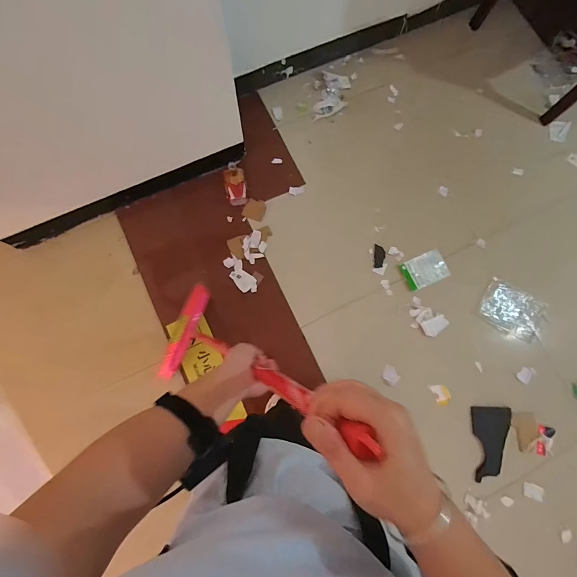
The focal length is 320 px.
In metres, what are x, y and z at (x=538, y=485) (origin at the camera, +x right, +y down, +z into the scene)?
(0.840, 0.663, 1.073)

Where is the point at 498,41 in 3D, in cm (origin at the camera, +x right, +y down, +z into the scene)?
(91.8, -108.0, 139.7)

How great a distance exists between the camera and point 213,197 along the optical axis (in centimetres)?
120.9

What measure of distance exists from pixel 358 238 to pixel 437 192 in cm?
38.7

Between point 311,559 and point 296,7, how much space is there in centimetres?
151.5

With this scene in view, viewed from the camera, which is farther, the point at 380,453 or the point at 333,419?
the point at 333,419

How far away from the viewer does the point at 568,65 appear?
1428 mm

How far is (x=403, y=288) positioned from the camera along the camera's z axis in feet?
3.942

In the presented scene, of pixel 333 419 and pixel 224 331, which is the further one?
pixel 224 331

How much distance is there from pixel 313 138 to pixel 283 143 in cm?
12.3

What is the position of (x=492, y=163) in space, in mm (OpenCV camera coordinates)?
(848, -522, 1330)

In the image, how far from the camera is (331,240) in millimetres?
1255

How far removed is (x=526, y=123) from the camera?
1362 mm

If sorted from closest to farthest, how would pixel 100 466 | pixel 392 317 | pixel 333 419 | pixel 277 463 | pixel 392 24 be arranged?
pixel 333 419 → pixel 100 466 → pixel 277 463 → pixel 392 317 → pixel 392 24

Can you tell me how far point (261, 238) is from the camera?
1.204m

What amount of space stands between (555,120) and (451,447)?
4.618 feet

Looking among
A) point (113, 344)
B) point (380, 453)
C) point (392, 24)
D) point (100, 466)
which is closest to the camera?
point (380, 453)

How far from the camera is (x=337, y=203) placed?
1.267 meters

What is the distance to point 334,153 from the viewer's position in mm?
1296

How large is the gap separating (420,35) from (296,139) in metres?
0.742

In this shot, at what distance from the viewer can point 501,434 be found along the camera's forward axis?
1102 millimetres

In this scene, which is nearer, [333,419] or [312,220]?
[333,419]

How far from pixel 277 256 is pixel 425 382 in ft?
2.342
